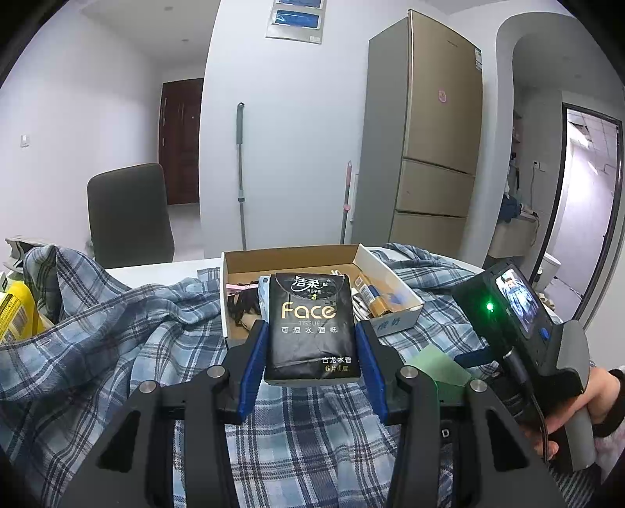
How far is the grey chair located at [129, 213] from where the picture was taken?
29.1 inches
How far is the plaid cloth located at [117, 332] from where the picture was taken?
7.3 inches
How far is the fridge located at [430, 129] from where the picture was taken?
34.5 inches
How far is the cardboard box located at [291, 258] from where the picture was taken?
15.7 inches
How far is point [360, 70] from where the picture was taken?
43.1 inches
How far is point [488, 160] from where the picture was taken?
44.6 inches
